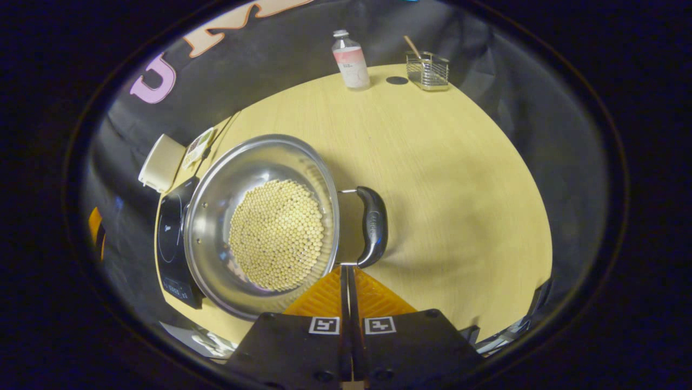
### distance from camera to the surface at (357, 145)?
approx. 26.1 centimeters

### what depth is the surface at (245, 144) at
approx. 22.2 centimeters

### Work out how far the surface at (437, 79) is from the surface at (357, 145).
approx. 25.9 centimeters

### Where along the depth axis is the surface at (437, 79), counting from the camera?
approx. 24.1 centimeters

